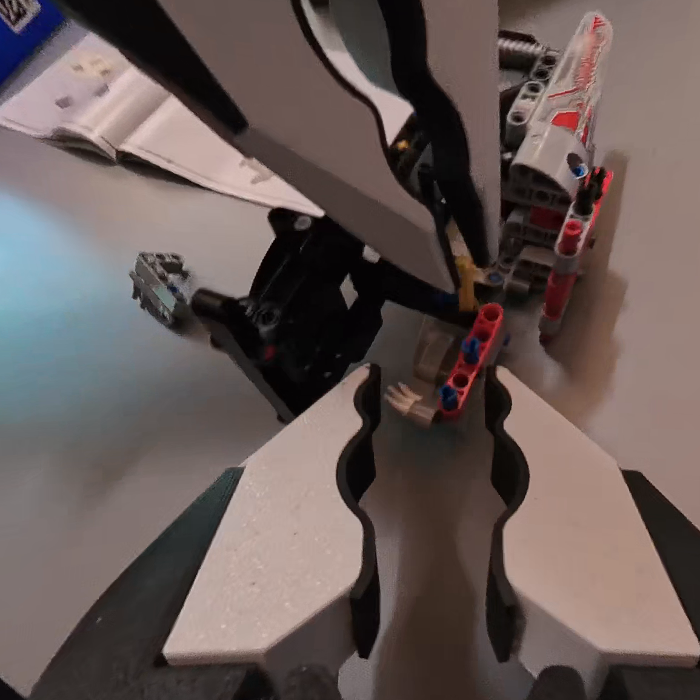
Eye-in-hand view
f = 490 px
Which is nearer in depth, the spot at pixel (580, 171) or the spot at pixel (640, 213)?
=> spot at pixel (580, 171)
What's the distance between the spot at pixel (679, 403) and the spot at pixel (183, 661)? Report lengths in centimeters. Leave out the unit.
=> 15.5
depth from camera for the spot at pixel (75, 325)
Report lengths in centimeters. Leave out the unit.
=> 29.5
